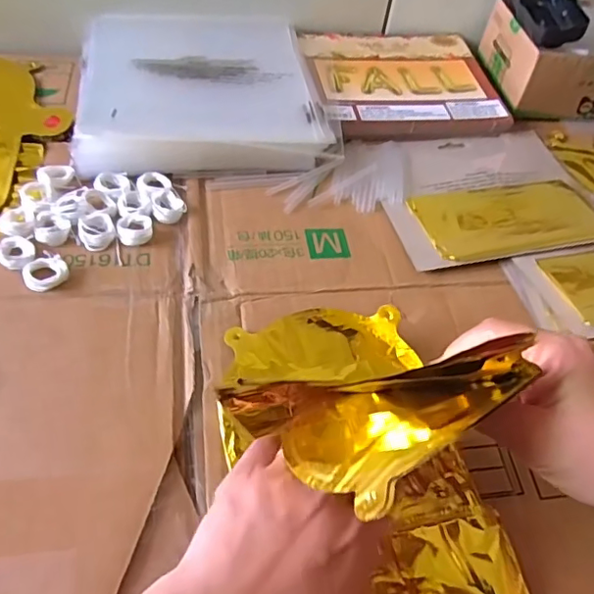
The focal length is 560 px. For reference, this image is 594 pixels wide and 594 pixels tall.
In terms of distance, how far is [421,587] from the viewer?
0.304 meters

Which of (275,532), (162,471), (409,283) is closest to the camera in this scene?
(275,532)

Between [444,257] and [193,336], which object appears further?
[444,257]

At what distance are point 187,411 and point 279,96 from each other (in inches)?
12.72

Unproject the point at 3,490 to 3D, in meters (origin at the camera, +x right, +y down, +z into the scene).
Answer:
(-0.168, 0.111, 0.319)

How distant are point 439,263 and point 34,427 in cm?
31.1

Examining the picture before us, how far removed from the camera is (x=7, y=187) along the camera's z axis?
18.26 inches

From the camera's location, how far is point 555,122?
601 millimetres

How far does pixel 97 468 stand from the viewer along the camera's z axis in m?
0.330

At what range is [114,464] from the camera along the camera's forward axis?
1.092 ft

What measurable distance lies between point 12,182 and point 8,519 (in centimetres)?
28.1

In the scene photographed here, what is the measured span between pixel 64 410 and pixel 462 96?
0.480 meters

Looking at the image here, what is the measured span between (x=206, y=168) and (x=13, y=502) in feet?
0.993

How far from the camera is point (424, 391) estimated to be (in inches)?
11.75

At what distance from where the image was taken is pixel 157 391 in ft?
1.201

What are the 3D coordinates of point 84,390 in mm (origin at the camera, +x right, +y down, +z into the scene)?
(-137, 60, 360)

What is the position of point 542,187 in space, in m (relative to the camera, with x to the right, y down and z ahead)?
(0.221, -0.098, 0.507)

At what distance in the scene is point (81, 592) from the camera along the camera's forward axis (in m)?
0.289

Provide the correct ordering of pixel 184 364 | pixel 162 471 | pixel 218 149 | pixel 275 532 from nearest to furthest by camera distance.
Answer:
pixel 275 532
pixel 162 471
pixel 184 364
pixel 218 149

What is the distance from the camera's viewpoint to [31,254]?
1.370ft

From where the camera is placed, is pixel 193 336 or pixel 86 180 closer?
pixel 193 336

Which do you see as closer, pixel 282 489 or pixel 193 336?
pixel 282 489

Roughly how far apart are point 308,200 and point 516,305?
0.190m
